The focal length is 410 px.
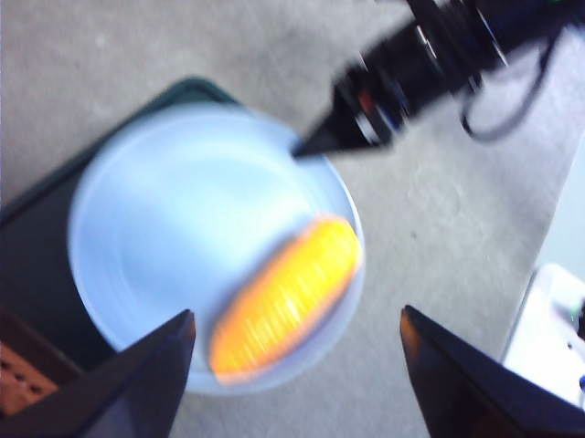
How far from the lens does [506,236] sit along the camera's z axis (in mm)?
464

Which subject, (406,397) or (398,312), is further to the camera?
(398,312)

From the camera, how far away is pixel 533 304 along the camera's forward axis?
431 mm

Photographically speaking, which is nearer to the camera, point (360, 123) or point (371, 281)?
point (360, 123)

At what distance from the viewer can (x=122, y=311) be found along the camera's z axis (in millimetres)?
285

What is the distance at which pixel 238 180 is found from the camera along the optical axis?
339mm

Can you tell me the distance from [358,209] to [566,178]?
0.988 ft

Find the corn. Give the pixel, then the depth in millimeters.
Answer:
(284, 297), 307 millimeters

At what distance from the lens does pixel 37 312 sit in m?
0.302

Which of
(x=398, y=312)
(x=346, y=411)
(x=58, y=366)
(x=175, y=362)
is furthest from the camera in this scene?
(x=398, y=312)

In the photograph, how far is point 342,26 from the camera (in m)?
0.546

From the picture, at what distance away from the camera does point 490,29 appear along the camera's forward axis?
0.262 m

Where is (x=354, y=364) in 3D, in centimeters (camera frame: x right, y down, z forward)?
(4.7, 12.5, 35.7)

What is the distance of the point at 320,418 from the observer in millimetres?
332

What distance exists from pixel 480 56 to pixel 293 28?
1.007ft

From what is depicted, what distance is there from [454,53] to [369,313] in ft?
0.743

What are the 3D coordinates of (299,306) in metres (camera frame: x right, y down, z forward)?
(0.000, 0.065, 0.311)

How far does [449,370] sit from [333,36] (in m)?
0.516

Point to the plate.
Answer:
(183, 210)
